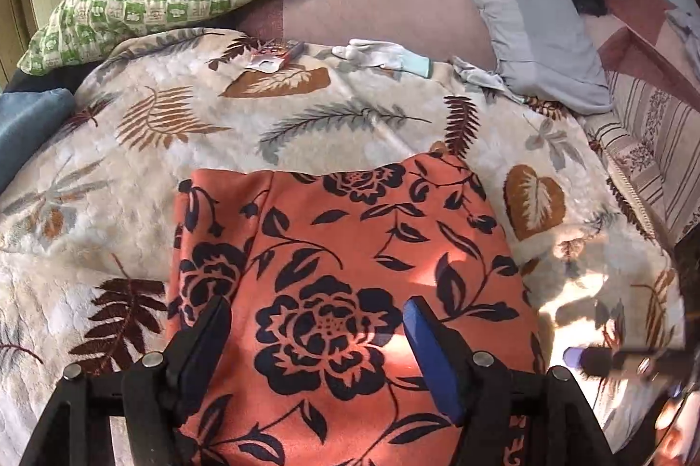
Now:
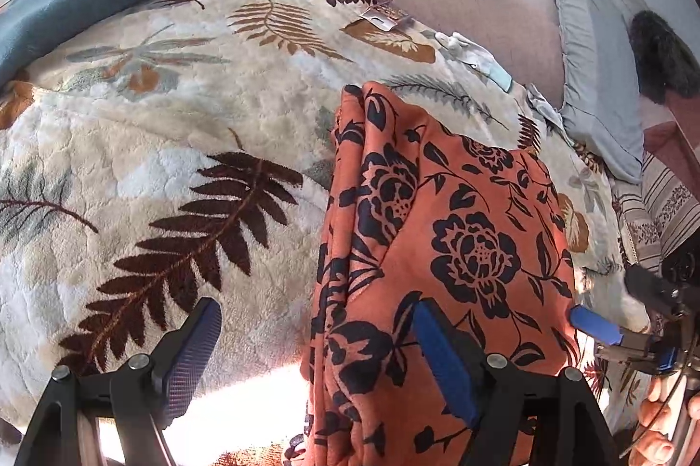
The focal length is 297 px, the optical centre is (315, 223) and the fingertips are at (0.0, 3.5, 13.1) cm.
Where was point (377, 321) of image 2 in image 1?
[187, 428]
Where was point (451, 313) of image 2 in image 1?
[273, 410]
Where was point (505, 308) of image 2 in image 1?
[378, 379]
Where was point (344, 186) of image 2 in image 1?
[171, 297]
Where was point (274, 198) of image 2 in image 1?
[149, 309]
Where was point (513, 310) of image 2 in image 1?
[393, 377]
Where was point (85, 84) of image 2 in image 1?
[17, 237]
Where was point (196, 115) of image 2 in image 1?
[84, 252]
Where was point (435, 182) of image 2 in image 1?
[259, 264]
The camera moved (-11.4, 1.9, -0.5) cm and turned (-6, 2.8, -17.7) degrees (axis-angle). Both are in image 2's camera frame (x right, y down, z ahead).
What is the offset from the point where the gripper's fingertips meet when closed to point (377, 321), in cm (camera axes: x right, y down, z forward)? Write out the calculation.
Match in image 1: (187, 428)
Lens distortion: too large to triangulate
Depth ≈ 11.5 cm
Right of the camera ≈ 2.6 cm
Down from the camera ≈ 4.0 cm
Offset = (right, down, depth) − fingertips = (2.6, 4.0, 11.5) − (0.0, 3.5, 13.1) = (2.6, 0.5, -1.6) cm
If I closed now, would that point be between the fingertips? maybe
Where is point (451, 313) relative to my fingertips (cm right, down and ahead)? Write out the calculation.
Match in image 1: (273, 410)
Lens distortion: too large to triangulate
Depth ≈ 13.0 cm
Right of the camera ≈ 6.7 cm
Down from the camera ≈ 4.4 cm
Offset = (right, down, depth) − fingertips = (6.7, 4.4, 13.0) − (0.0, 3.5, 13.1) = (6.7, 0.9, -0.1) cm
If I closed now, would that point be between the fingertips? no
